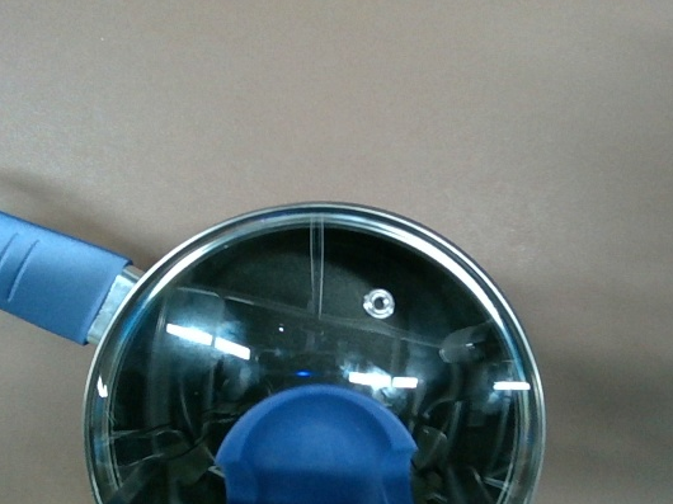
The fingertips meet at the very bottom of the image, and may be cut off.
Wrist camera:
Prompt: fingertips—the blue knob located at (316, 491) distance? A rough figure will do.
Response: The gap is 3 centimetres.

